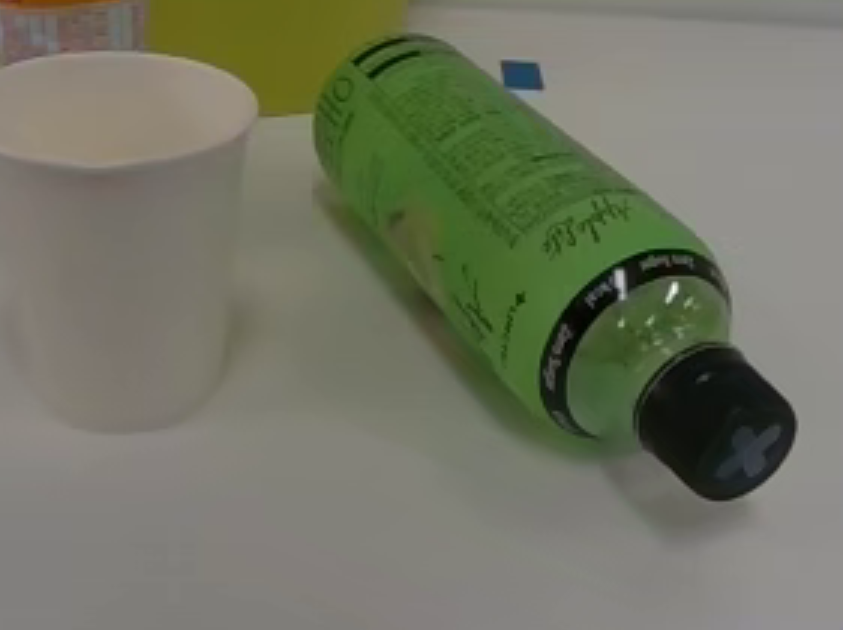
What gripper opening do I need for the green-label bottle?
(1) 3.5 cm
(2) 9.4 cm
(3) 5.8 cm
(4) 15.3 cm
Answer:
3
